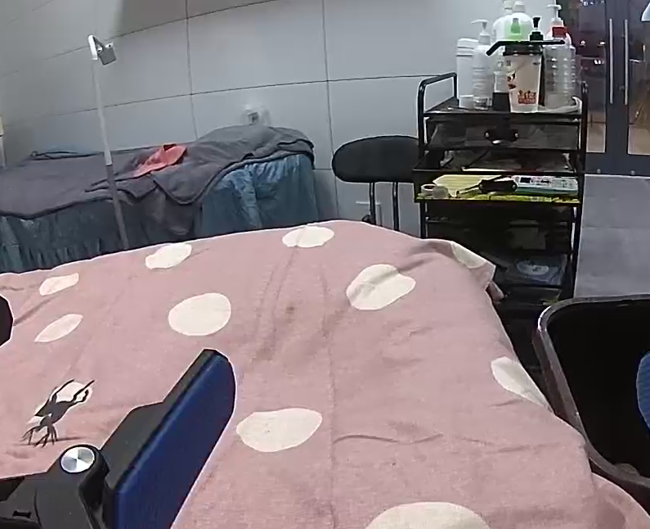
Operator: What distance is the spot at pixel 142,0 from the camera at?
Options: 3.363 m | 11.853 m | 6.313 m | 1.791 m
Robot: 1.791 m
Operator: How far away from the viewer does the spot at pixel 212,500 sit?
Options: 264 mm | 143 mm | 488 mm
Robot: 264 mm
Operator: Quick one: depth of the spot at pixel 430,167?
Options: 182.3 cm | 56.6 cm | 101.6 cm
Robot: 101.6 cm
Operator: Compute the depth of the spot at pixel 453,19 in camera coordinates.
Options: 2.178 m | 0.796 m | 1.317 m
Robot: 1.317 m
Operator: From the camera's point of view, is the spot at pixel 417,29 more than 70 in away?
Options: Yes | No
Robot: No
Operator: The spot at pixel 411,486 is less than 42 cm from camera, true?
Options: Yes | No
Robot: Yes
